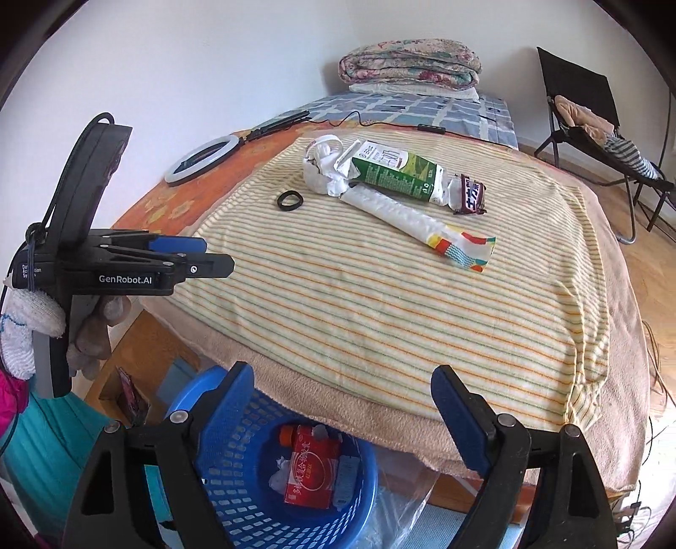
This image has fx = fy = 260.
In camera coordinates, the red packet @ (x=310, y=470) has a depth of thirty-seven centimetres.
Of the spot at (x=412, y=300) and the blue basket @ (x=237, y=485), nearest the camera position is the spot at (x=412, y=300).
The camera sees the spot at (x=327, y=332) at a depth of twenty-two centimetres.
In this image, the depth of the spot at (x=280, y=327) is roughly twenty-three centimetres.
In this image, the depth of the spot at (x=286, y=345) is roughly twenty-one centimetres.
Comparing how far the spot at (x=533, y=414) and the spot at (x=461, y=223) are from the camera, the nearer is the spot at (x=533, y=414).
